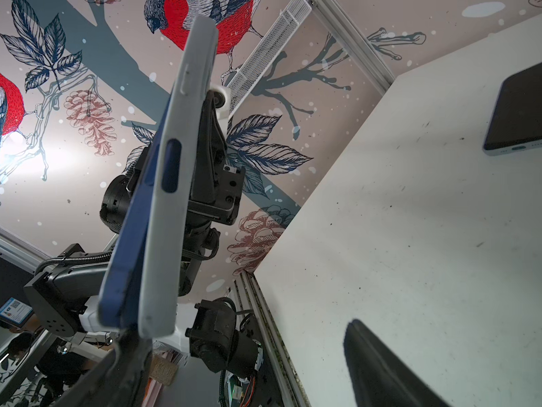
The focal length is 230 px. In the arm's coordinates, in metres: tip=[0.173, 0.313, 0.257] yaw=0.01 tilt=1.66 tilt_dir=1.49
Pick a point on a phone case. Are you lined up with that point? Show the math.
Phone case: pixel (168, 211)
Where the gripper would land if lowered vertically: below the image
Offset right in the image ≈ 0.018 m
Offset up in the image ≈ -0.001 m
Image right, in the arm's axes = (cos(yaw), sin(yaw)) = (cos(0.01), sin(0.01)) = (1.000, 0.010)
Image up, in the arm's axes = (-sin(yaw), cos(yaw)) = (-0.010, 1.000)
Move = offset right × image right + offset up × image up = 0.018 × (1.000, 0.010) + (-0.001) × (-0.010, 1.000) = (0.018, -0.001) m
Goal = tip + move = (0.173, 0.313) + (0.018, -0.001) = (0.191, 0.312) m
Distance to move = √(0.018² + (-0.001)²) = 0.018 m
Lined up (within 0.02 m)? 0.018 < 0.02, so yes
